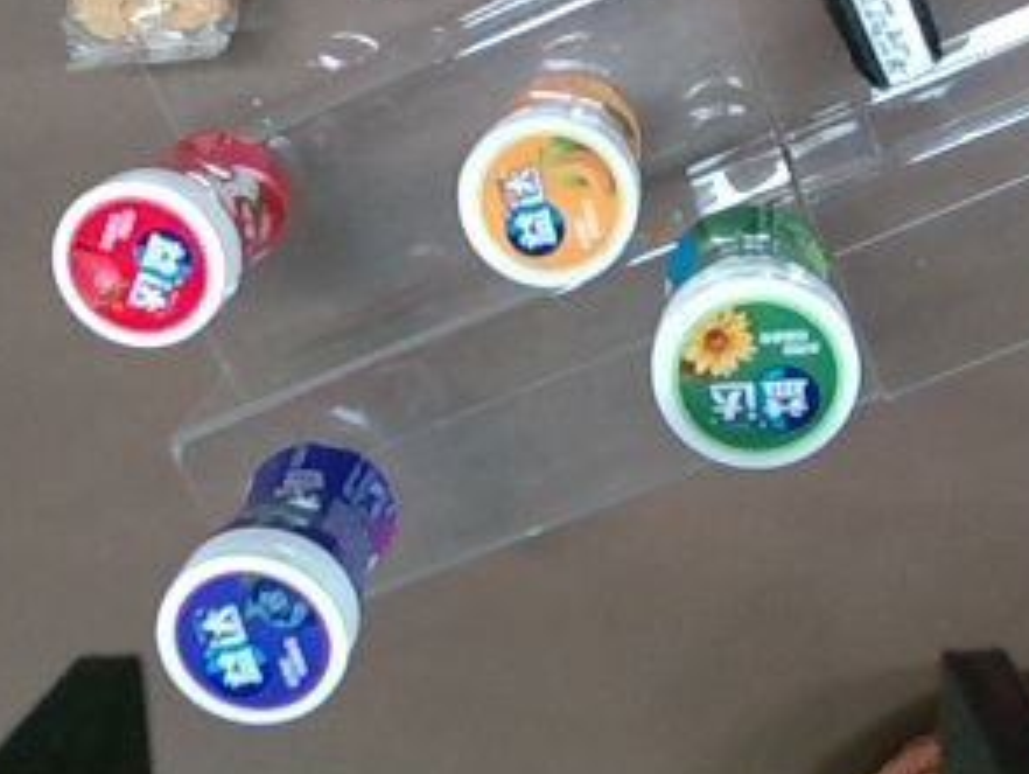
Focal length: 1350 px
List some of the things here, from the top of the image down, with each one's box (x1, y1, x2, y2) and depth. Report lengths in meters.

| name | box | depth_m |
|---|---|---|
| white round-lidded bottle | [458, 74, 644, 291] | 0.415 |
| white round-lidded bottle | [651, 203, 861, 469] | 0.354 |

